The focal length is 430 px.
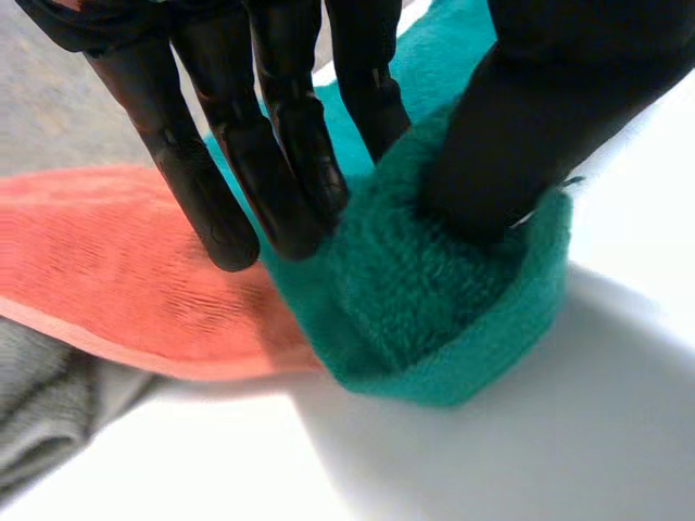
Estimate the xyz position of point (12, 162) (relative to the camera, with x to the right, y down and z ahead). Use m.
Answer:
(-0.448, -0.136, 0.564)

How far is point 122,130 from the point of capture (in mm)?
599

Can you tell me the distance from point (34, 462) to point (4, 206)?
10.9cm

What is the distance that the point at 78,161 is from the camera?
23.30 inches

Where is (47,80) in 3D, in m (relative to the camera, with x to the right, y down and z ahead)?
(-0.391, -0.238, 0.548)

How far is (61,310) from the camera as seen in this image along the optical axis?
0.554 ft

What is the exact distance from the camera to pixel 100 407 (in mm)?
184

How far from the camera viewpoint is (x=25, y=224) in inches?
7.08

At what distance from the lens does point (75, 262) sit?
0.573 ft

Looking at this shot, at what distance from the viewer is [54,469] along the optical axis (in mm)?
172

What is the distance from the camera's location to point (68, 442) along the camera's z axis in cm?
17.6

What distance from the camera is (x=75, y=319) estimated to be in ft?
0.55

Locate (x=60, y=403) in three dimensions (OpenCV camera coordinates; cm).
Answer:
(-12.1, 5.8, 17.7)
